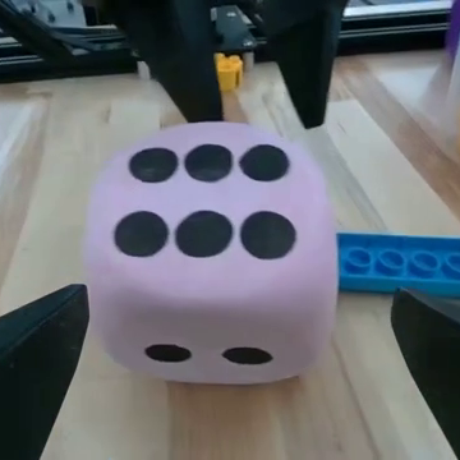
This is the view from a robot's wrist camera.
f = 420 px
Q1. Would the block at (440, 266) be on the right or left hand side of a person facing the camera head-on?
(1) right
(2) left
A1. 2

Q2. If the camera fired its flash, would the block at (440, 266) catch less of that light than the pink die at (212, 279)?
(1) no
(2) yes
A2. 2

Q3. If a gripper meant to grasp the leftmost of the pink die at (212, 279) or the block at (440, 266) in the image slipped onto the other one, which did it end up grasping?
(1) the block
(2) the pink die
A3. 1

